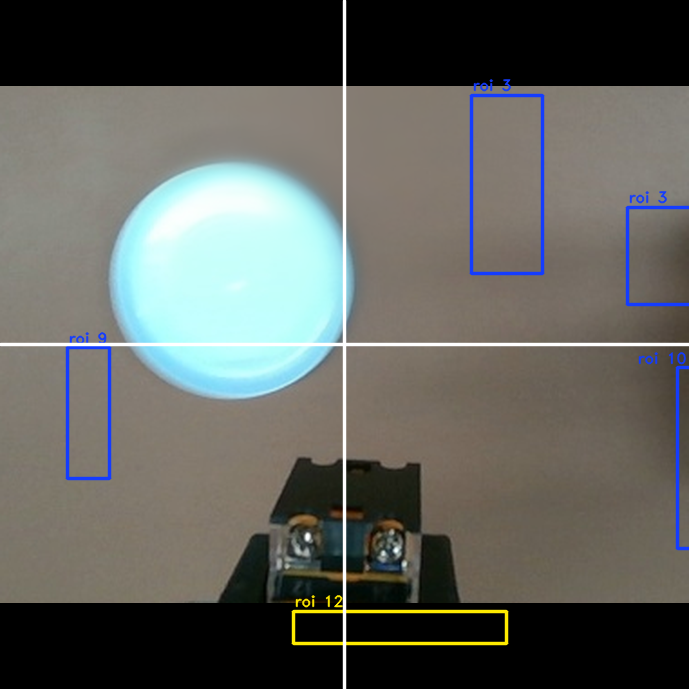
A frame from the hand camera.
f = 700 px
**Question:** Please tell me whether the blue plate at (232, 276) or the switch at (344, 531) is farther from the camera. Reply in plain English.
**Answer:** The farther one is the blue plate.

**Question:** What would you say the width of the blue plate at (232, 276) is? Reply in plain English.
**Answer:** I'd estimate 0.194m.

